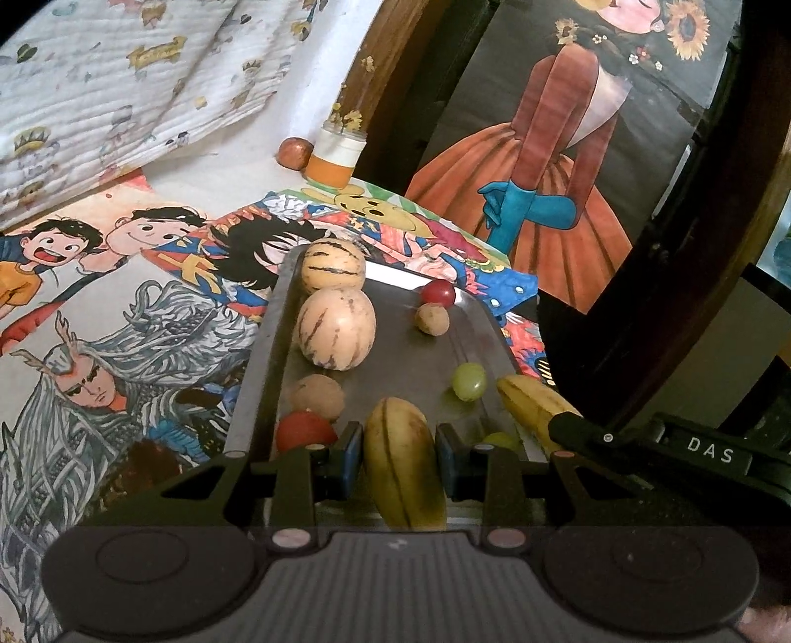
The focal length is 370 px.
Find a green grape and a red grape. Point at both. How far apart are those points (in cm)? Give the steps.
Green grape: at (468, 381), depth ≈ 25.3 cm
Red grape: at (438, 292), depth ≈ 34.0 cm
Difference in the image plane ≈ 7.5 cm
Depth difference = 34.0 − 25.3 = 8.7 cm
Total distance = √(difference in the image plane² + depth difference²) = √(7.5² + 8.7²) = 11.5 cm
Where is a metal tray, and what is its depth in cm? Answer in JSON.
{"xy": [277, 316], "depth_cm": 22.8}
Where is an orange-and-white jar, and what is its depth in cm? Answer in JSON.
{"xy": [336, 156], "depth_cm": 53.3}
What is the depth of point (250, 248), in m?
0.310
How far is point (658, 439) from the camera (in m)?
0.121
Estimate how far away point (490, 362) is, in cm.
31.2
